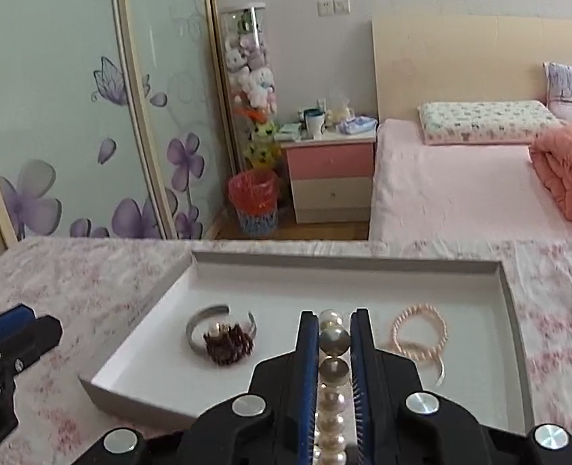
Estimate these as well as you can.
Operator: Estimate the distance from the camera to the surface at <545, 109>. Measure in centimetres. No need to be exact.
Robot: roughly 168 cm
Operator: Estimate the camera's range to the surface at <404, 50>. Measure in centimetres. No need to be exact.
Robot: roughly 195 cm
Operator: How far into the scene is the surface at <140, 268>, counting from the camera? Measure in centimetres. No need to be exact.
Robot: roughly 51 cm
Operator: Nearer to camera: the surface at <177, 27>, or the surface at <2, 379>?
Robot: the surface at <2, 379>
